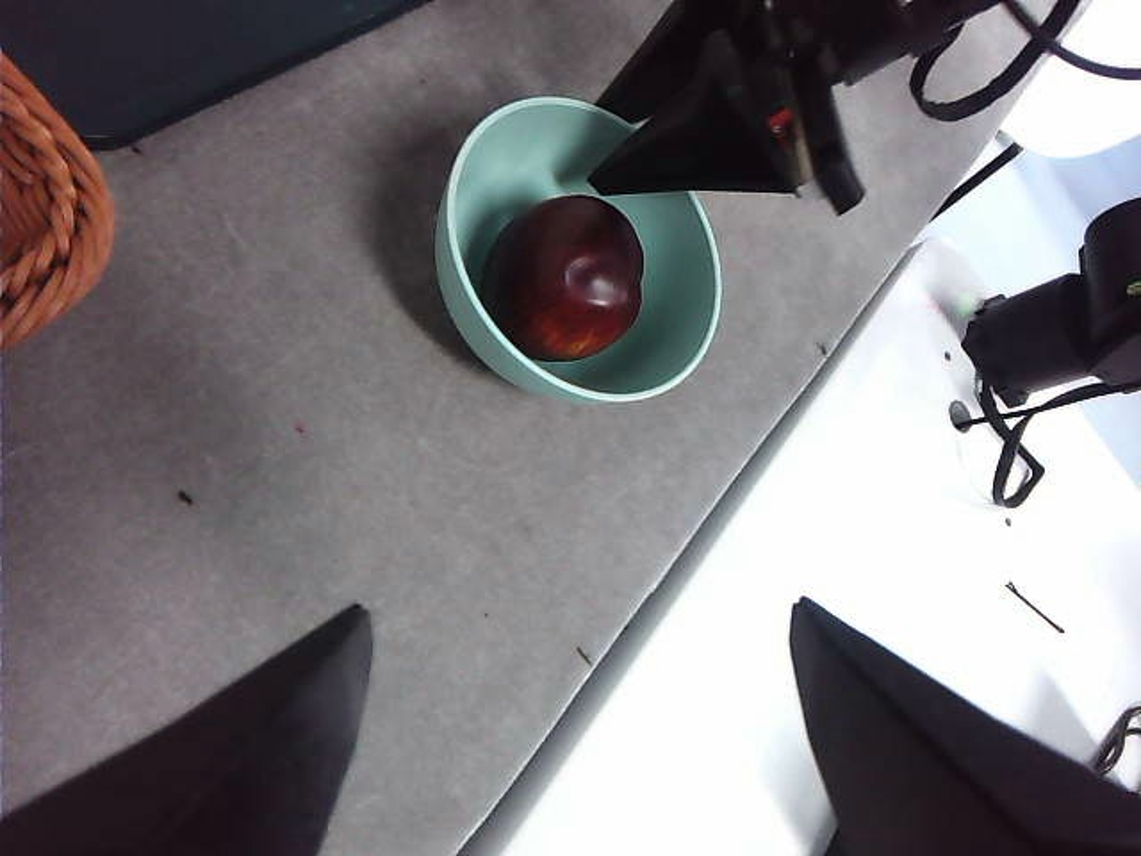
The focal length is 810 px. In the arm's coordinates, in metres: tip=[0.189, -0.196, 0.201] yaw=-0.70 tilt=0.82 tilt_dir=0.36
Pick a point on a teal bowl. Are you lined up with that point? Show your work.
Teal bowl: at (532, 152)
Going straight down, the gripper lands at: (340, 675)
Offset right in the image ≈ 0.048 m
Offset up in the image ≈ 0.200 m
Image right, in the arm's axes = (cos(yaw), sin(yaw)) = (cos(-0.70), sin(-0.70)) = (0.765, -0.644)
Image up, in the arm's axes = (-sin(yaw), cos(yaw)) = (0.644, 0.765)
Move = offset right × image right + offset up × image up = 0.048 × (0.765, -0.644) + 0.200 × (0.644, 0.765) = (0.166, 0.122) m
Goal = tip + move = (0.189, -0.196) + (0.166, 0.122) = (0.355, -0.074) m
Length of the move = √(0.166² + 0.122²) = 0.206 m
Lined up (within 0.02 m)? 0.206 ≥ 0.02, so no
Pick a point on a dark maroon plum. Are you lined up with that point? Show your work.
Dark maroon plum: at (560, 293)
Going straight down, the gripper lands at: (340, 675)
Offset right in the image ≈ 0.054 m
Offset up in the image ≈ 0.131 m
Image right, in the arm's axes = (cos(yaw), sin(yaw)) = (cos(-0.70), sin(-0.70)) = (0.765, -0.644)
Image up, in the arm's axes = (-sin(yaw), cos(yaw)) = (0.644, 0.765)
Move = offset right × image right + offset up × image up = 0.054 × (0.765, -0.644) + 0.131 × (0.644, 0.765) = (0.126, 0.065) m
Goal = tip + move = (0.189, -0.196) + (0.126, 0.065) = (0.315, -0.131) m
Length of the move = √(0.126² + 0.065²) = 0.142 m
Lined up (within 0.02 m)? 0.142 ≥ 0.02, so no
